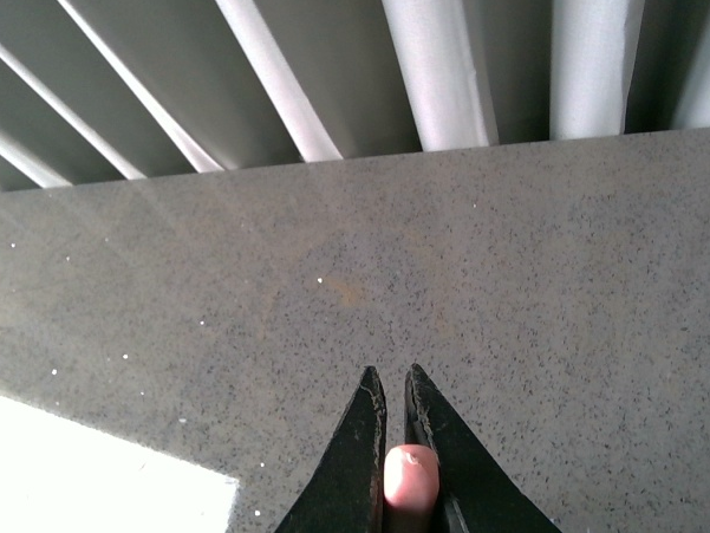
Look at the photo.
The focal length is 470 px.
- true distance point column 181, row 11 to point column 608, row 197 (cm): 40.5
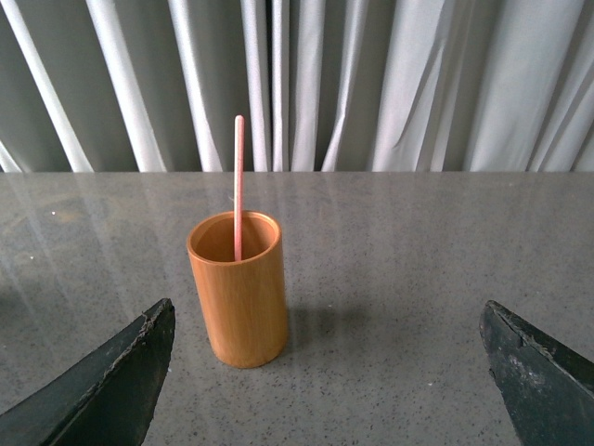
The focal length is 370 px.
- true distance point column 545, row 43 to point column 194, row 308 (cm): 62.3
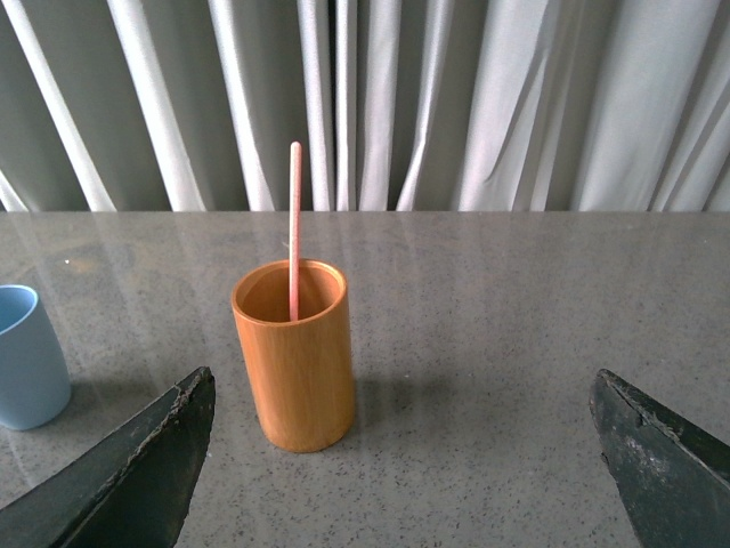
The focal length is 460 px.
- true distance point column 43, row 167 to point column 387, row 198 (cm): 55.4
